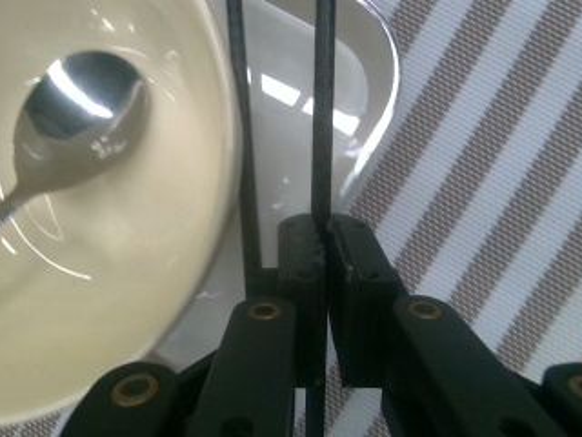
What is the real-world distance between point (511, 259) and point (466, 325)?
0.089m

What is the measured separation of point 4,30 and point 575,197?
0.193 meters

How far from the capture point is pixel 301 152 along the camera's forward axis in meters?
0.144

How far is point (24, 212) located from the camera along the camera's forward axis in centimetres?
13.6

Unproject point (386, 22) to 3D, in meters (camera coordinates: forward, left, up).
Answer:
(0.141, -0.034, 0.070)

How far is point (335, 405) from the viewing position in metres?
0.143

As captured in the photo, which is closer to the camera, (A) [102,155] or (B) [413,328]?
(B) [413,328]

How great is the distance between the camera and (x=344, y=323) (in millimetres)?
80

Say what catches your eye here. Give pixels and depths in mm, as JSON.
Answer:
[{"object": "bowl", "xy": [64, 226], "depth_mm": 137}, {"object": "spoon", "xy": [35, 173], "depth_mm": 120}, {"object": "chopstick", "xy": [321, 110], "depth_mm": 118}]

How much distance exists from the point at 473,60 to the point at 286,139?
72mm

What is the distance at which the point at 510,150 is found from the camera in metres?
0.140

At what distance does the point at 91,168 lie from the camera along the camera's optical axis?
0.422 ft

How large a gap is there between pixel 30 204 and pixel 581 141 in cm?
19.4

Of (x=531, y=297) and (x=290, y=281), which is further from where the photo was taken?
(x=531, y=297)

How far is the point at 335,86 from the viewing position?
0.142 metres

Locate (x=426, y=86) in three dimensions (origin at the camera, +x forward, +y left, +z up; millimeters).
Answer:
(142, -48, 47)

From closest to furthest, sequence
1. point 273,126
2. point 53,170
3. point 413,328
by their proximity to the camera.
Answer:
1. point 413,328
2. point 53,170
3. point 273,126

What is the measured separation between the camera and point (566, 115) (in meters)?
0.138
